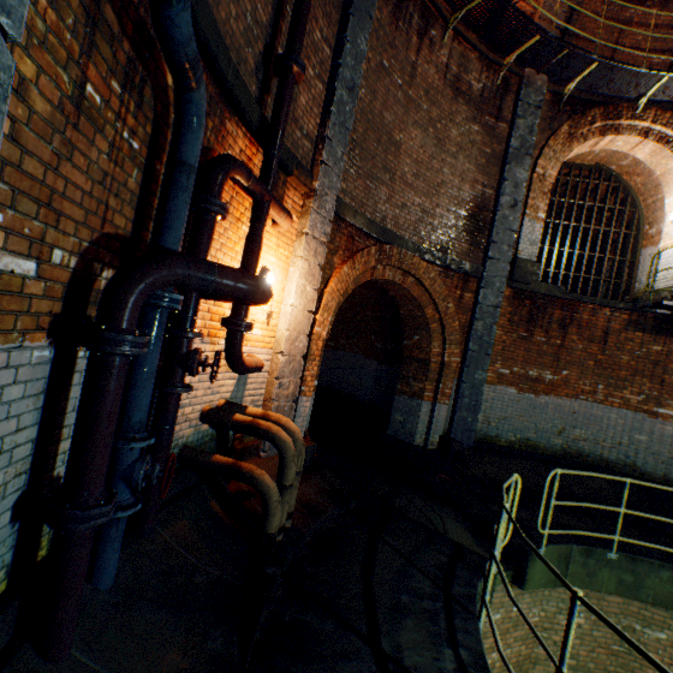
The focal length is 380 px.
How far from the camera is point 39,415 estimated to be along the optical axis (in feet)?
7.04

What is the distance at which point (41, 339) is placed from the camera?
6.65ft

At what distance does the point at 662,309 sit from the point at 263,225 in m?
10.1

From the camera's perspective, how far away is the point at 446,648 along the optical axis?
3.50m

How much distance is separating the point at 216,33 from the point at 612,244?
598 inches

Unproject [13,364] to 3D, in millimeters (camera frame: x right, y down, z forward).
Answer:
(-1618, 139, 1846)

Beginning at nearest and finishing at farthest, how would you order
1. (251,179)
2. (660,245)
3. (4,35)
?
(4,35) < (251,179) < (660,245)

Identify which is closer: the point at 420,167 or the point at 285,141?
the point at 285,141

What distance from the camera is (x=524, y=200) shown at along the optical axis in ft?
32.5

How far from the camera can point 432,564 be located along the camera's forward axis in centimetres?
486

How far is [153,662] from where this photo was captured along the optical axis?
8.18 ft

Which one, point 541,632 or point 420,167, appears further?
point 420,167

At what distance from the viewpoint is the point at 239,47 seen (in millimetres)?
3908

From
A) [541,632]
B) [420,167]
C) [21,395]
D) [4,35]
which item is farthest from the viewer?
[420,167]

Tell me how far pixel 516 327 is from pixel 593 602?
226 inches

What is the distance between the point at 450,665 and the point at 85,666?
2.80m

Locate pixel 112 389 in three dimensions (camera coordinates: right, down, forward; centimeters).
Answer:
(-130, 31, 216)

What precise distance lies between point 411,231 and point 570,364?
544 cm

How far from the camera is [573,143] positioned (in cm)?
1009

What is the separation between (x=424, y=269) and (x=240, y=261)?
5.42 metres

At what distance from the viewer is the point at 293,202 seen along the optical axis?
5.79 m

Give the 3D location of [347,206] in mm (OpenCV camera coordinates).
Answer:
(186, -2364, 6960)
